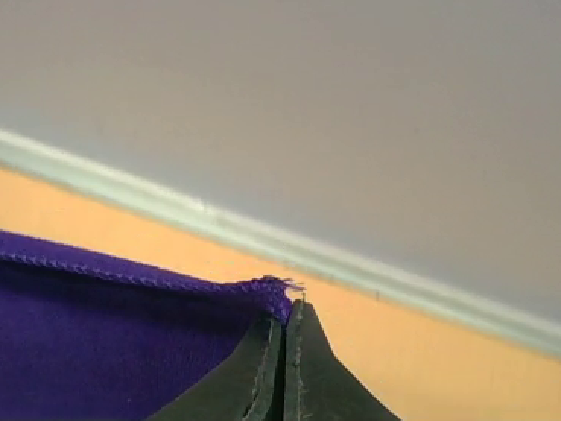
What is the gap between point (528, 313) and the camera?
57.0 cm

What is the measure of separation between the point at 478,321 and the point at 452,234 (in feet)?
0.316

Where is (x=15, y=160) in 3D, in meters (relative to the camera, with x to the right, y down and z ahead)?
(-0.274, -0.051, 0.638)

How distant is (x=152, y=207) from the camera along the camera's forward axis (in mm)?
618

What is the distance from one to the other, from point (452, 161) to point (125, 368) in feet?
1.230

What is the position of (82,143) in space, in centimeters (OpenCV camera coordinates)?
(-20.0, -6.7, 62.5)

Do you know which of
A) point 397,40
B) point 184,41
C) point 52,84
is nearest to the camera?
point 397,40

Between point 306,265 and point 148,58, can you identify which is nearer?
point 148,58

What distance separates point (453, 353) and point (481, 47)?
273 mm

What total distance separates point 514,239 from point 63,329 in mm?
436

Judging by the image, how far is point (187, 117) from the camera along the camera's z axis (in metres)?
0.550

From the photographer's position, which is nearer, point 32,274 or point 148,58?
point 32,274

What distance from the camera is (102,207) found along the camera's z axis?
0.603 m

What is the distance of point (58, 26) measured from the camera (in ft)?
1.740

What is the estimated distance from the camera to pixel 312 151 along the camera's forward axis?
527 mm

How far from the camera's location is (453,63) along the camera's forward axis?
0.425 meters

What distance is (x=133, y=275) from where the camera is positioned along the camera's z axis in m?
0.154

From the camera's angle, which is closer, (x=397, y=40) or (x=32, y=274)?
(x=32, y=274)

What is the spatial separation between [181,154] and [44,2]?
0.562 ft

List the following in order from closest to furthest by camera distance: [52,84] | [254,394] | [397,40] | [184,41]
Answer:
[254,394] < [397,40] < [184,41] < [52,84]

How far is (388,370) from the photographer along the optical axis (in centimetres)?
51.6

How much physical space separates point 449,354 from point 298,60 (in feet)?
0.952

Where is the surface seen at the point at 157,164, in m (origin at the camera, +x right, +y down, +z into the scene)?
(-0.122, -0.045, 0.607)
